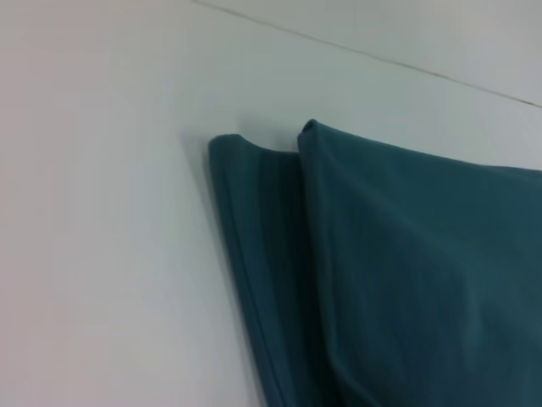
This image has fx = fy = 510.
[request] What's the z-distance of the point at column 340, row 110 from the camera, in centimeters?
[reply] Around 31.4cm.
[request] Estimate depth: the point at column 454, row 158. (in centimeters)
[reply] About 34.7cm from the camera.
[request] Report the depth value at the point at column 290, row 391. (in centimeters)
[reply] That's 19.8cm.
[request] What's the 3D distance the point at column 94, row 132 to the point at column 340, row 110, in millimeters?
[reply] approx 152mm
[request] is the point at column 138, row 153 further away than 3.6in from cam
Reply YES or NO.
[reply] YES
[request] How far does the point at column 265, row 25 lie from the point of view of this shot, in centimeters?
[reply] Approximately 32.2cm.
